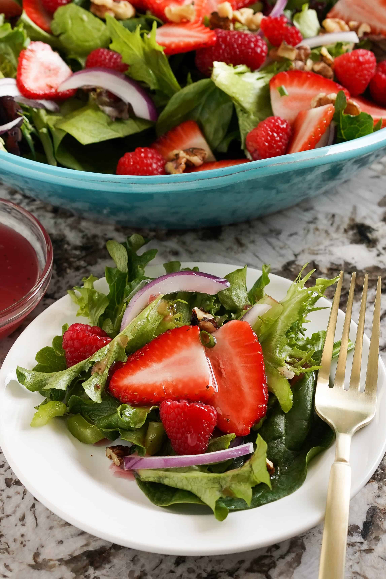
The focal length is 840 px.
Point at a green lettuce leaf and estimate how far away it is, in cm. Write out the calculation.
Location: (102, 356)
Edges: (31, 391), (166, 312)
Apparent size = sqrt((166 - 31)^2 + (391 - 312)^2) = 156 px
Physical size: about 6.0 cm
Distance = focal length * physical size / apparent size = 840 * 6.0 / 156 = 32.3 cm
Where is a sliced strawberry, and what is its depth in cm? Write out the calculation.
Location: (238, 377)
Edges: (235, 319), (240, 435)
Apparent size = sqrt((240 - 235)^2 + (435 - 319)^2) = 116 px
Physical size: about 4.4 cm
Distance = focal length * physical size / apparent size = 840 * 4.4 / 116 = 31.9 cm
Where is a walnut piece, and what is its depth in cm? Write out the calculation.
Location: (331, 101)
Edges: (313, 98), (360, 109)
Apparent size = sqrt((360 - 313)^2 + (109 - 98)^2) = 48 px
Physical size: about 2.4 cm
Distance = focal length * physical size / apparent size = 840 * 2.4 / 48 = 42.0 cm
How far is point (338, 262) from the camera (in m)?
0.419
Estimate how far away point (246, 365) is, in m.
0.316
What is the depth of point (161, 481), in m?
0.296
